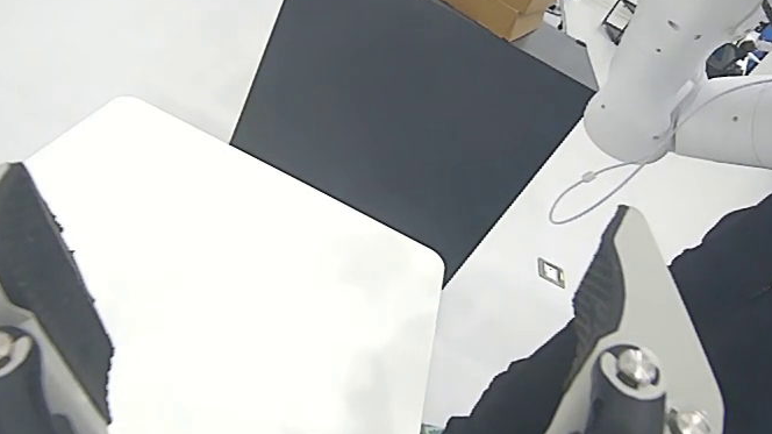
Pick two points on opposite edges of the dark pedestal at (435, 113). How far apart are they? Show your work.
Physical size ≈ 71.0 cm
Edge pixels: (279, 12), (533, 176)
Apparent size = √((533 - 279)² + (176 - 12)²) = 302 px
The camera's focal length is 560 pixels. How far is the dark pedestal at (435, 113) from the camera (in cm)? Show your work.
Depth = focal length × physical size / apparent size = 560 × 71.0 / 302 = 131.7 cm
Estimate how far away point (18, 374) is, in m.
0.071
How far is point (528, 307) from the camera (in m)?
1.994
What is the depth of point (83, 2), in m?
2.315
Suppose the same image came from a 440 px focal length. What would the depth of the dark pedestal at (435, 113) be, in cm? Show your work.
Depth = focal length × physical size / apparent size = 440 × 71.0 / 302 = 103.4 cm
